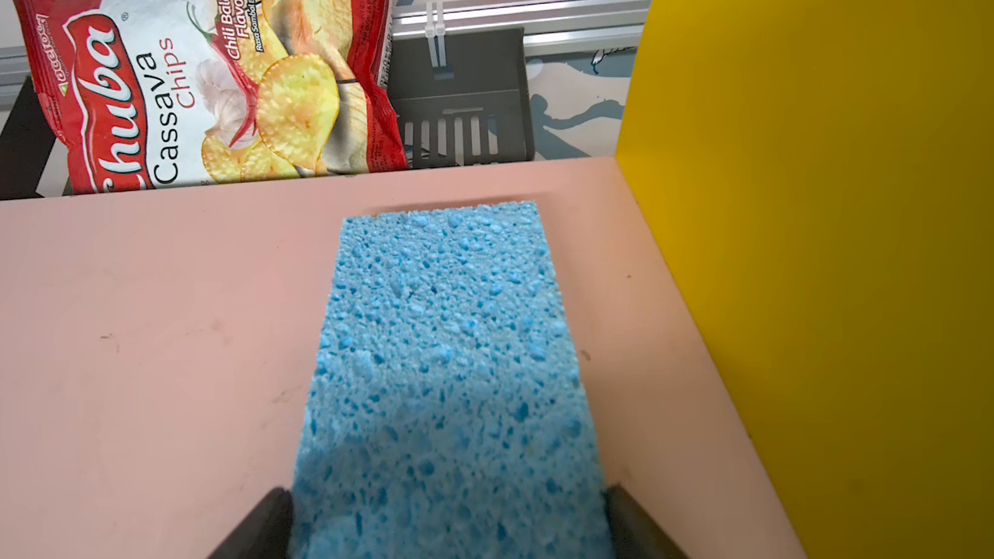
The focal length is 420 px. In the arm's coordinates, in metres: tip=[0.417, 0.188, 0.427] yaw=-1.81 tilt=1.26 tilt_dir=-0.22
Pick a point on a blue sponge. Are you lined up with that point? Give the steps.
Blue sponge: at (448, 407)
Spot straight below the gripper: (443, 507)
Offset right in the image: about 0.002 m
Offset up in the image: about 0.019 m
Image right, in the arm's axes = (cos(yaw), sin(yaw)) = (cos(-1.81), sin(-1.81)) = (-0.237, -0.972)
Image up, in the arm's axes = (-sin(yaw), cos(yaw)) = (0.972, -0.237)
Move = offset right * image right + offset up * image up = 0.002 * (-0.237, -0.972) + 0.019 * (0.972, -0.237) = (0.018, -0.006) m
New position = tip + move = (0.417, 0.188) + (0.018, -0.006) = (0.435, 0.182) m
Length of the move = sqrt(0.018^2 + (-0.006)^2) = 0.019 m
Lined up (within 0.02 m)? 0.019 < 0.02, so yes
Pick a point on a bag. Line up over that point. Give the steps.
Bag: at (218, 82)
Spot straight below the gripper: (443, 507)
Offset right in the image: about -0.154 m
Offset up in the image: about 0.254 m
Image right, in the arm's axes = (cos(yaw), sin(yaw)) = (cos(-1.81), sin(-1.81)) = (-0.237, -0.972)
Image up, in the arm's axes = (-sin(yaw), cos(yaw)) = (0.972, -0.237)
Move = offset right * image right + offset up * image up = -0.154 * (-0.237, -0.972) + 0.254 * (0.972, -0.237) = (0.283, 0.089) m
New position = tip + move = (0.417, 0.188) + (0.283, 0.089) = (0.700, 0.277) m
Length of the move = sqrt(0.283^2 + 0.089^2) = 0.297 m
Already lined up (within 0.02 m)? 0.297 >= 0.02, so no
